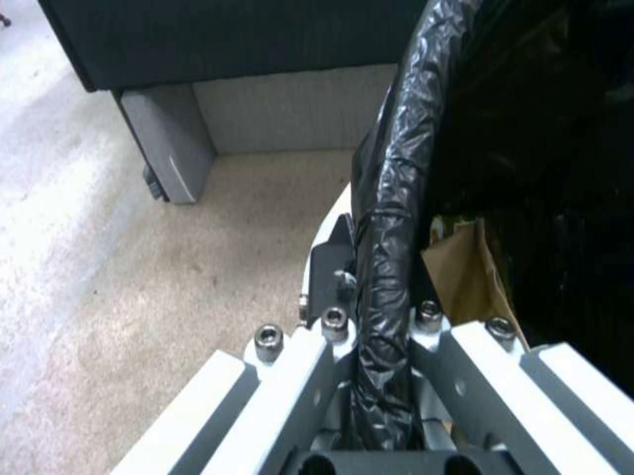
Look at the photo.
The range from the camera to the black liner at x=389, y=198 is 8.8 centimetres.
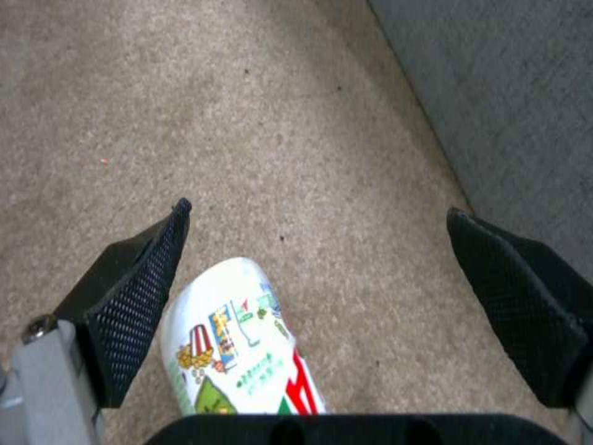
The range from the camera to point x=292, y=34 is 27.9 centimetres.
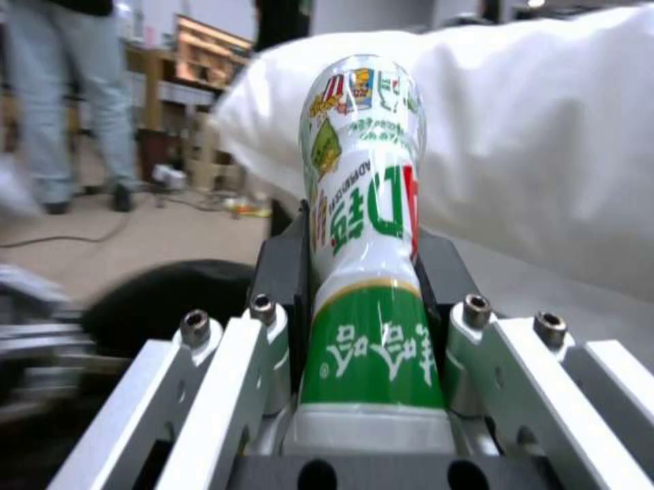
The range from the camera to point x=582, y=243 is 23.7 centimetres.
